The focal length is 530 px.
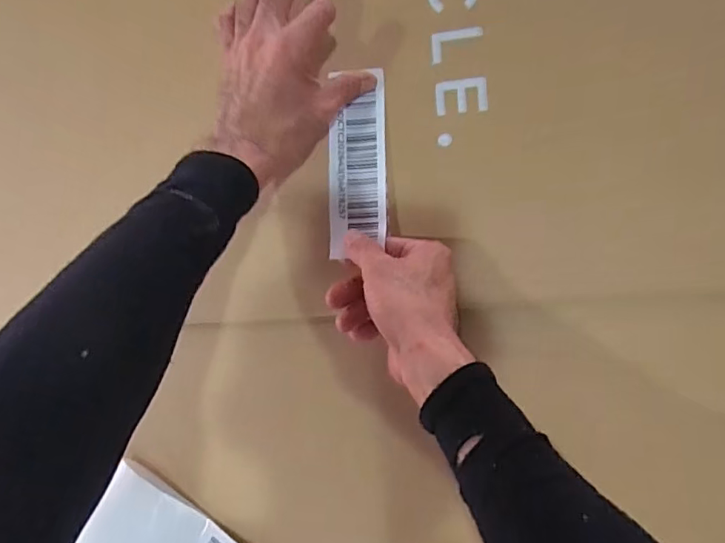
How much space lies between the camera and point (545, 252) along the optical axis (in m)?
0.42

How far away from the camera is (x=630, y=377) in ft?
1.31

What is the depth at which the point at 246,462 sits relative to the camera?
1.469 ft

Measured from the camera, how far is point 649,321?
1.353ft

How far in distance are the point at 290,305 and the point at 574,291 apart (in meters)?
0.23

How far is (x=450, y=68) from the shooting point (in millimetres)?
419

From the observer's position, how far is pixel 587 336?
403 millimetres

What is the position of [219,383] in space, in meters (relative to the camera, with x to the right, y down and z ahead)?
(-0.121, 0.095, 0.448)

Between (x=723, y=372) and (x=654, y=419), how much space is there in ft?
0.21

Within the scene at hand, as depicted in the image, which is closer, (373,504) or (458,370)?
(458,370)

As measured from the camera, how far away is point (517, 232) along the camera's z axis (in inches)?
16.50

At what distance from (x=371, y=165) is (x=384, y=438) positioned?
22.0 cm

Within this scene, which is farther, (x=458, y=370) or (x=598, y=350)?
(x=598, y=350)

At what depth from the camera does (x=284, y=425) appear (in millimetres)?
446

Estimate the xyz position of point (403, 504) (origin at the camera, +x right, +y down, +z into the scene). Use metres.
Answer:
(0.033, 0.187, 0.428)

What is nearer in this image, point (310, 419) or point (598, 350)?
point (598, 350)

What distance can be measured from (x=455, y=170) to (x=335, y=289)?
0.441ft

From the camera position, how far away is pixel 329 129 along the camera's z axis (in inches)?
16.72

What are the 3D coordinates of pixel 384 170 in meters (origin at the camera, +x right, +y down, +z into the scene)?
(0.017, -0.079, 0.416)

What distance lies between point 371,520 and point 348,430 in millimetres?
74

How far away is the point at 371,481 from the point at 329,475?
0.115 feet
